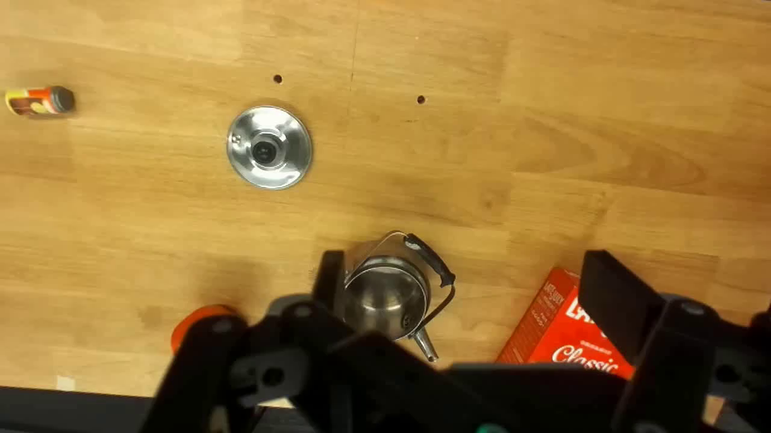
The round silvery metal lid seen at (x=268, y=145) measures 9.5 centimetres across.
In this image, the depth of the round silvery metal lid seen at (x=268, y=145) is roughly 48.2 centimetres.
